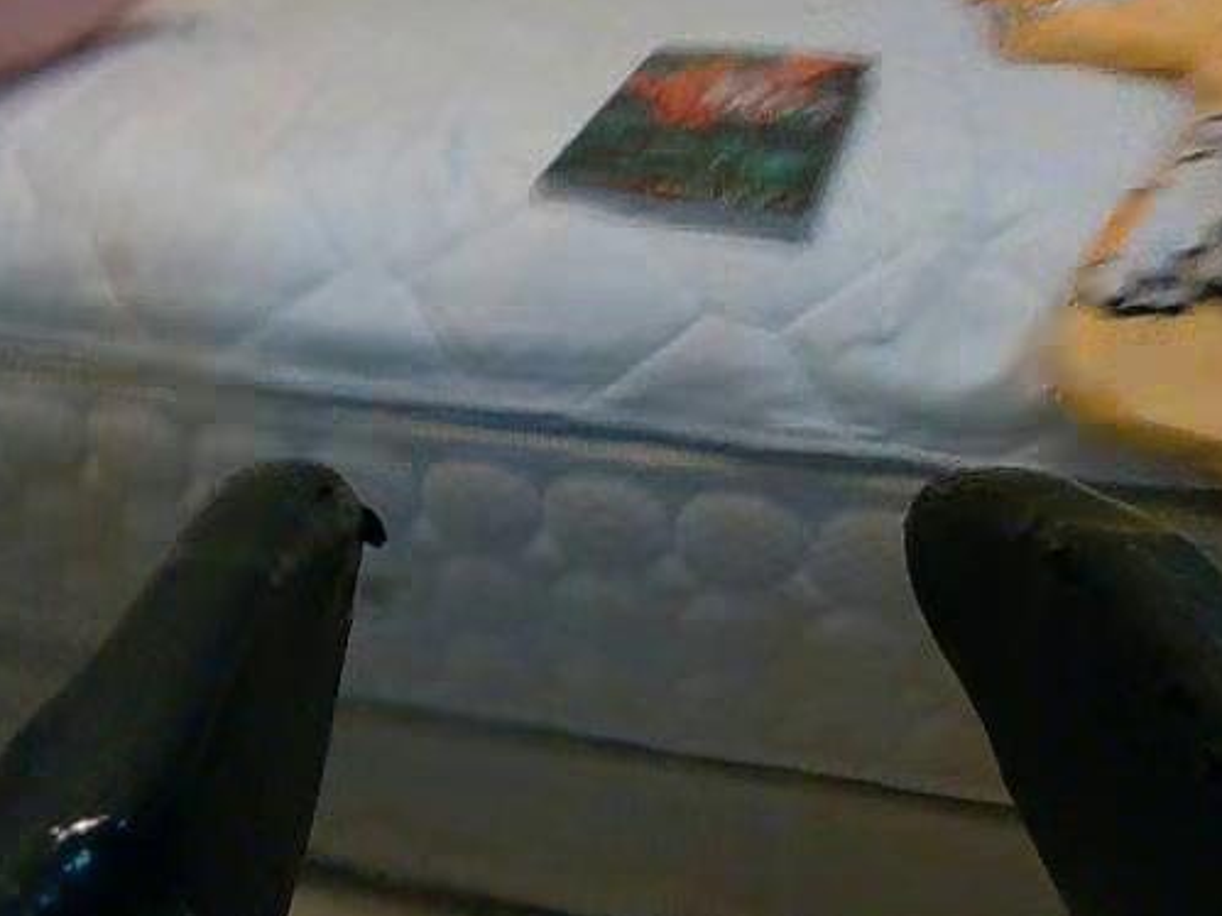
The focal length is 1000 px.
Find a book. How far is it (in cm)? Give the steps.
Location: (718, 135)
Edges: (594, 116), (841, 150)
Apparent size = sqrt((841 - 594)^2 + (150 - 116)^2) = 249 px
Physical size ≈ 14.3 cm
Distance from the camera = focal length * physical size / apparent size = 1000 * 14.3 / 249 = 57.4 cm
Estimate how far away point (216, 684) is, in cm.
6.4
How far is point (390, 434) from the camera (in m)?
0.490
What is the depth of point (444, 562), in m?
0.523
